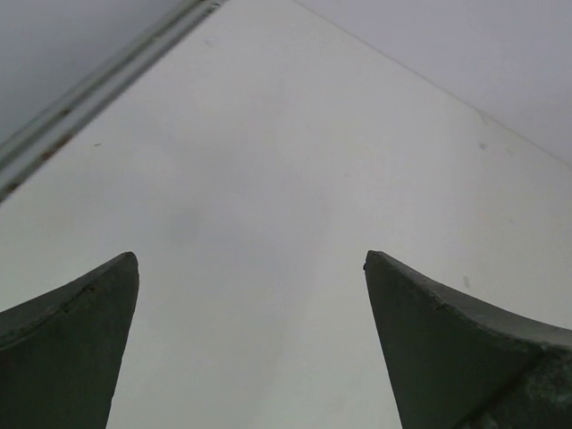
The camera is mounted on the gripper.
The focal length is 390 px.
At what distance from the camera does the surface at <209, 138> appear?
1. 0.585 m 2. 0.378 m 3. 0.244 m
2
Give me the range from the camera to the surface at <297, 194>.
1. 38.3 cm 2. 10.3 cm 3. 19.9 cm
1
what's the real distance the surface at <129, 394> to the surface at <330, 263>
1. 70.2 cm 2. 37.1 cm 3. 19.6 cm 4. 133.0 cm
3
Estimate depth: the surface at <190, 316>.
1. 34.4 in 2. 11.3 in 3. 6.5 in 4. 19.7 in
2
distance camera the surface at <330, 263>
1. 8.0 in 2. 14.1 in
2
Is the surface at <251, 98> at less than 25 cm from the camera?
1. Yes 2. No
2
